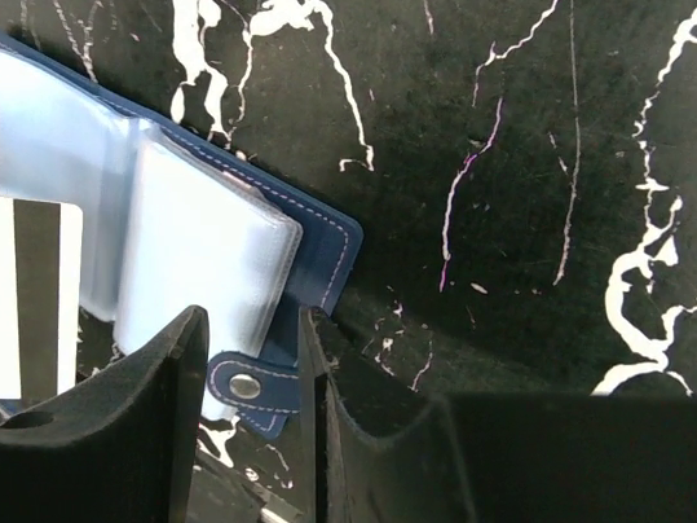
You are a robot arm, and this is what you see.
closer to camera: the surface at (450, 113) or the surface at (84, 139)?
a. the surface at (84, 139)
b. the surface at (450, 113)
b
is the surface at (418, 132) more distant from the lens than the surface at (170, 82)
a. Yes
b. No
b
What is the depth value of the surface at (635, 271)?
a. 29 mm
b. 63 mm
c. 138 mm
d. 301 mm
c
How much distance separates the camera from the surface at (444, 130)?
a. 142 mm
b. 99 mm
a
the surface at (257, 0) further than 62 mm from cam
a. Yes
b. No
a
